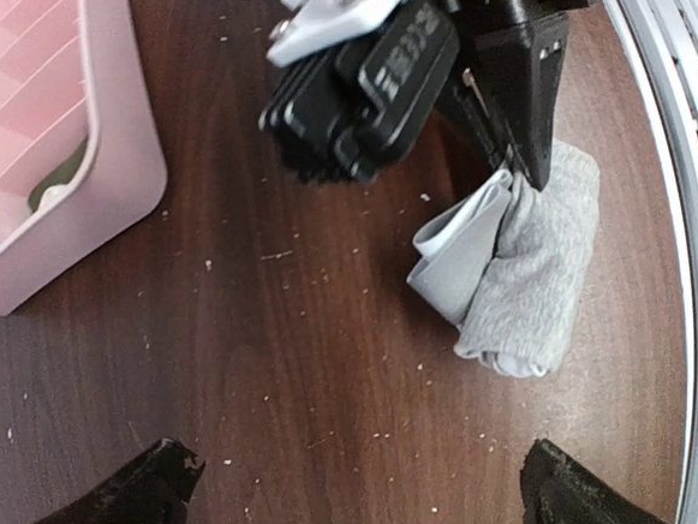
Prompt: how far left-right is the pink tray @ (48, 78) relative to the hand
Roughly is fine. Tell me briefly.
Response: 0.21 m left to line up with the pink tray @ (48, 78).

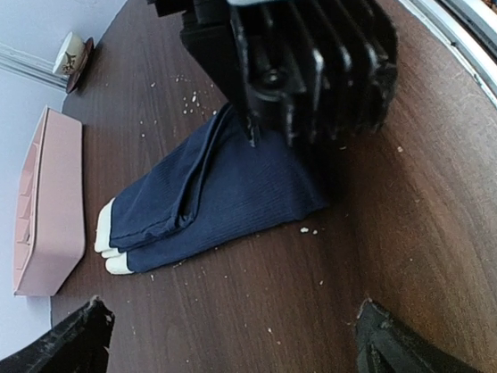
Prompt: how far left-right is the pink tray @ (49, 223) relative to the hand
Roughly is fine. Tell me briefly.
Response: 0.25 m left to line up with the pink tray @ (49, 223).

